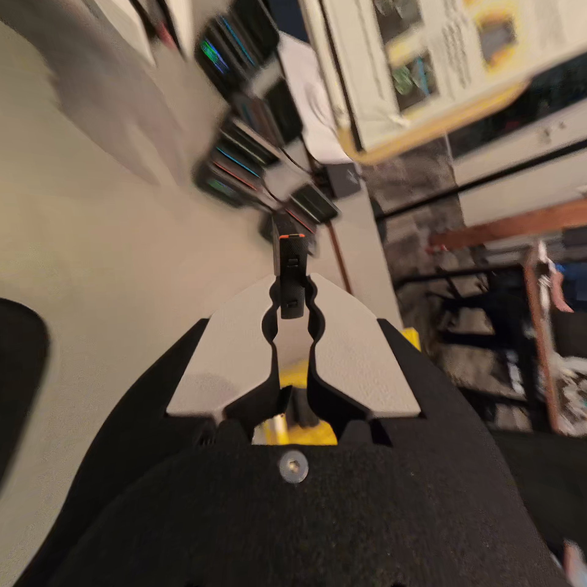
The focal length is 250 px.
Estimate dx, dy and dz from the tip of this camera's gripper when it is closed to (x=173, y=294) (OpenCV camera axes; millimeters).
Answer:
(-140, 10, 142)

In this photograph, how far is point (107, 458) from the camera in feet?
0.177

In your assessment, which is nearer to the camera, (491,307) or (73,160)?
(73,160)

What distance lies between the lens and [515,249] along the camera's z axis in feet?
10.860

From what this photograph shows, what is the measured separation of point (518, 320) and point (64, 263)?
1.921m

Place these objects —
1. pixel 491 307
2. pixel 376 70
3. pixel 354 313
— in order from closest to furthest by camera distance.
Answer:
pixel 354 313 < pixel 376 70 < pixel 491 307

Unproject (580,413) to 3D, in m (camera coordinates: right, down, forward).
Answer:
(1.703, 0.715, 1.463)

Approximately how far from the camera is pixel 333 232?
48.7cm

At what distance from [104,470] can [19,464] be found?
0.254m

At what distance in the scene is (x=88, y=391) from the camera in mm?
230

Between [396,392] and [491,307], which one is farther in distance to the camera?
[491,307]

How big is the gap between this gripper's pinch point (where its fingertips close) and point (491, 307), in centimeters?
234.7

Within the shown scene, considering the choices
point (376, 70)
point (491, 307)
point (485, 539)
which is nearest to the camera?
point (485, 539)

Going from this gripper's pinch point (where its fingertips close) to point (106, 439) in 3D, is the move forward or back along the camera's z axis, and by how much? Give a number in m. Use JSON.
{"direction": "back", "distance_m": 0.086}

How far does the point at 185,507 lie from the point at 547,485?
131.2 cm

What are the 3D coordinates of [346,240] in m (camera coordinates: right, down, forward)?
(0.110, -0.111, 0.511)

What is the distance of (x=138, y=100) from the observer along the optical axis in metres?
0.282

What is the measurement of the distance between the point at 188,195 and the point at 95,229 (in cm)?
11.0

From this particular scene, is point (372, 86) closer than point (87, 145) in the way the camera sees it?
No

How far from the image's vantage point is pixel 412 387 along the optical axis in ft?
0.227

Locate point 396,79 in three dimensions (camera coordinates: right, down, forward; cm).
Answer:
(13.9, -29.0, 33.3)

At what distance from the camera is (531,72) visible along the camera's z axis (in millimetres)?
288

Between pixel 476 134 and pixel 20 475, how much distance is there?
176.74 inches

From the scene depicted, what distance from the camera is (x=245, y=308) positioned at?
10.1 cm

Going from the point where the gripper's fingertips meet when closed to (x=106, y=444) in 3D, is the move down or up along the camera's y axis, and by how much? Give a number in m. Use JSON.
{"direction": "down", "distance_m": 0.043}

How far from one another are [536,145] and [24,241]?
412.7cm

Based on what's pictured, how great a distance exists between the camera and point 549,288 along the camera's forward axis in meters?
1.438
